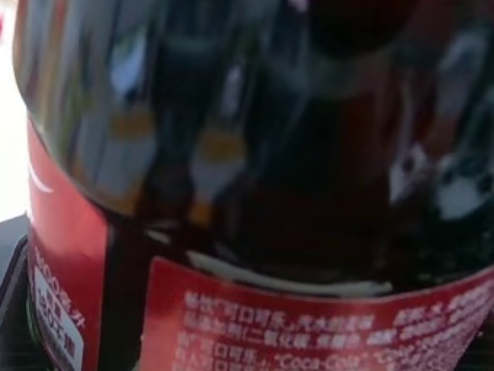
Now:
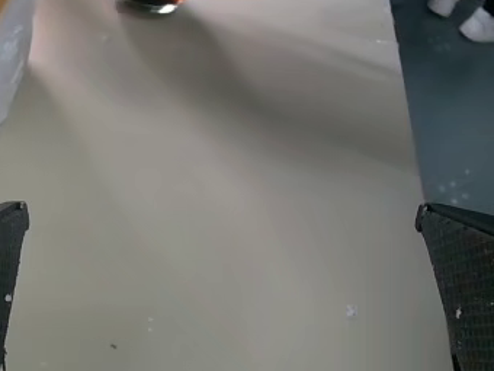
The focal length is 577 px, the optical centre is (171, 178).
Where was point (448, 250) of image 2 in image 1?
on the gripper
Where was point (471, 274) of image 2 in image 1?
on the gripper
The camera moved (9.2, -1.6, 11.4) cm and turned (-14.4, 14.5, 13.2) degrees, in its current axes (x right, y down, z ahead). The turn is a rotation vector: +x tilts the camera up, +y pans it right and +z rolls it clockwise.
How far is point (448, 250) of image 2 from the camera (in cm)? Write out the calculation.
Same point in image 1: it moves with the camera, so can't triangulate
Depth: about 9.3 cm
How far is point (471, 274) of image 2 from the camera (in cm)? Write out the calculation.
Same point in image 1: it moves with the camera, so can't triangulate
Depth: about 8.6 cm
